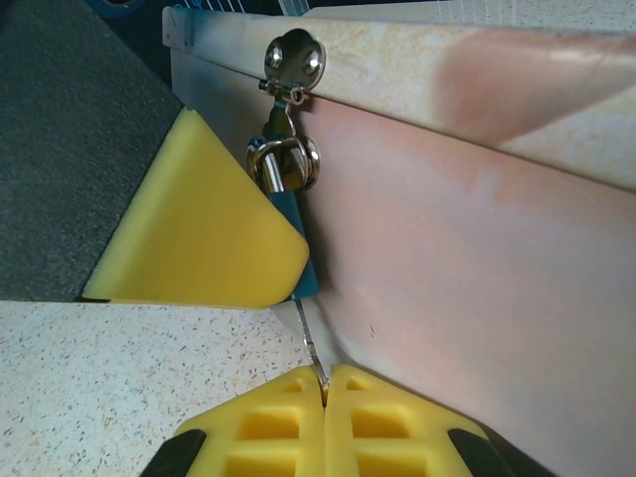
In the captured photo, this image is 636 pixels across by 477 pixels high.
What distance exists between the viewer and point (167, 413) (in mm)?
223

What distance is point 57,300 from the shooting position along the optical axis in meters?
0.061

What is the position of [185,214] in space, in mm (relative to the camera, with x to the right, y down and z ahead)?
(-23, -5, 67)

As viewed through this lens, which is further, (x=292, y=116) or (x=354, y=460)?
(x=292, y=116)

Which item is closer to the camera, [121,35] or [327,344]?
[327,344]

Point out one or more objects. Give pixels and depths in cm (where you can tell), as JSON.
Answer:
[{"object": "thin dark key", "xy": [310, 343]}, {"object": "pink illustrated rectangular tin box", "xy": [477, 229], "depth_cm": 5.7}, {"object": "tiny padlock", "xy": [289, 195], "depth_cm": 8.8}, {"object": "small shiny metal hasp", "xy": [295, 55], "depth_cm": 8.4}]

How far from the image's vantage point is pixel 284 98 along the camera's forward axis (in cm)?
8.9

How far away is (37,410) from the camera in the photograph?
0.847 feet

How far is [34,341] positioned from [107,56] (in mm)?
334

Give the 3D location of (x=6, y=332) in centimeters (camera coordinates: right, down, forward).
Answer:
(-27.1, 7.8, 33.3)

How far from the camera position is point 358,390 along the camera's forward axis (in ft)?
0.261

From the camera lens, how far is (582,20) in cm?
36.7

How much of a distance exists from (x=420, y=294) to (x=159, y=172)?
4.9 centimetres

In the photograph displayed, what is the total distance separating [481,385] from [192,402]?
20.1 centimetres

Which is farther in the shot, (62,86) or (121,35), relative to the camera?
(121,35)

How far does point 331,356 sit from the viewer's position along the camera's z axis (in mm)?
95

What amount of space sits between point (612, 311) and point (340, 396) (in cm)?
4.8

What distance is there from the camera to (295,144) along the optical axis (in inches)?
3.48
